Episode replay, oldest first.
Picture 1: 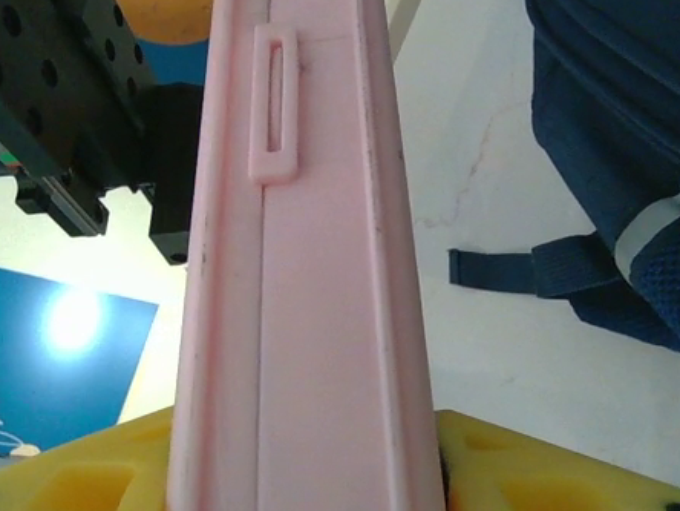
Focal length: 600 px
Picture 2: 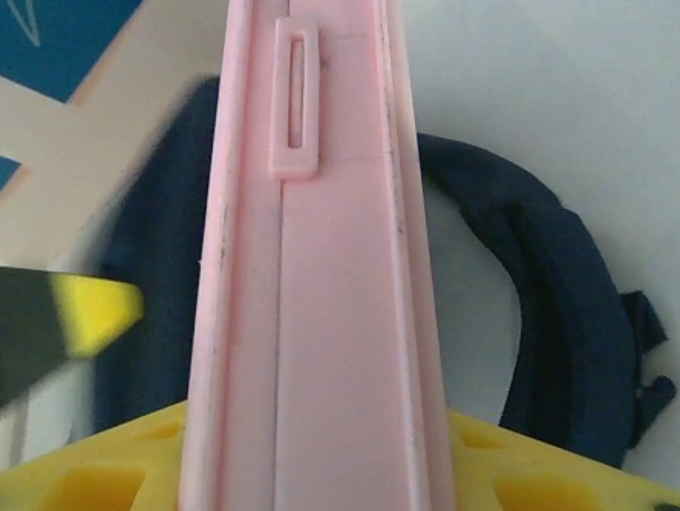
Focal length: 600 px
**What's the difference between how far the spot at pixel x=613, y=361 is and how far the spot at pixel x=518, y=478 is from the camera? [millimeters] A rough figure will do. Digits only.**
188

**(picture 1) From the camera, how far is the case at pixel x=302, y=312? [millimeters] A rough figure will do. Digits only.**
72

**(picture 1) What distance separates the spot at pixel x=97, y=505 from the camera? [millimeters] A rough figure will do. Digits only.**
71

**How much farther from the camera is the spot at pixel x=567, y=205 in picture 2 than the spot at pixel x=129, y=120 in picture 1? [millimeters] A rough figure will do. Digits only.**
159

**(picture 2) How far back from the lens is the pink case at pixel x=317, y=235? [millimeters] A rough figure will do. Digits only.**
72

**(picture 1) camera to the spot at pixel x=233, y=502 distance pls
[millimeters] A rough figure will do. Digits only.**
64

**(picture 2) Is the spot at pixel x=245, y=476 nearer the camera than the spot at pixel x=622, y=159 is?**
Yes

